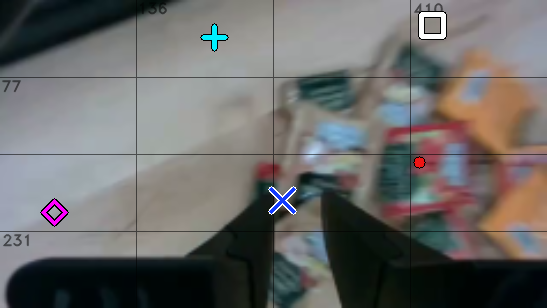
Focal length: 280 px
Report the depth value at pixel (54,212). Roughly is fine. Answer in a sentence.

It's about 17cm away.

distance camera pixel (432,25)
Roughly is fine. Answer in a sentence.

I'd say 22cm.

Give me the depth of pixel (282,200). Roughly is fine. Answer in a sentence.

That's 19cm.

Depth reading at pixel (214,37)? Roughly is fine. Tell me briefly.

Estimated at 19cm.

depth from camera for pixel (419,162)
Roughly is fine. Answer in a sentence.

It's about 21cm away.

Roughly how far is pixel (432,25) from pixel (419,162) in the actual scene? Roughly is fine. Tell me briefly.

Looks like 11cm.

